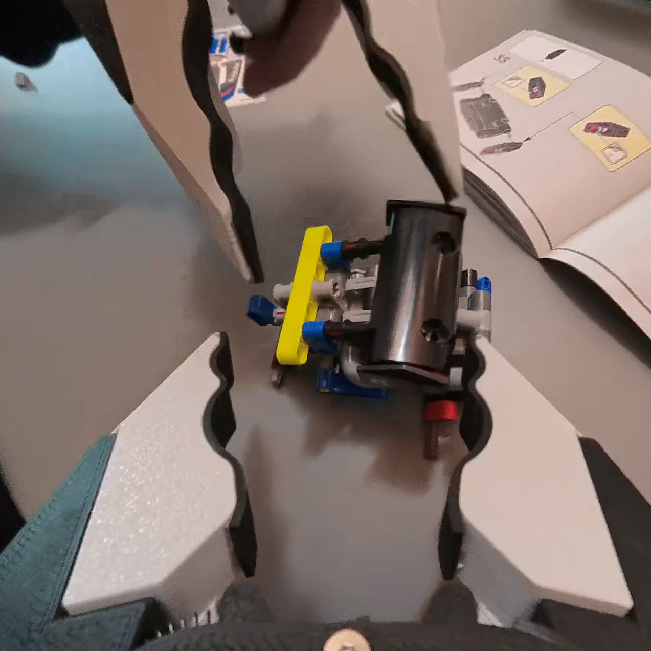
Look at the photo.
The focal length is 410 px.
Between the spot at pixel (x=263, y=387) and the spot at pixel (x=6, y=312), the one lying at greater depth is the spot at pixel (x=6, y=312).
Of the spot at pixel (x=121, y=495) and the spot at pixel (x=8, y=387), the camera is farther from the spot at pixel (x=8, y=387).
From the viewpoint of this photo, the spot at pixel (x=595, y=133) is 210 millimetres away.
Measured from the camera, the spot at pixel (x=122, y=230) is 263 millimetres away.
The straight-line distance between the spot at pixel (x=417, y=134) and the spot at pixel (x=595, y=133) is 137 millimetres.
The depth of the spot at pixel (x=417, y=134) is 132 millimetres.
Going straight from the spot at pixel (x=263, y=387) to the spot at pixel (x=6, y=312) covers 166 millimetres.
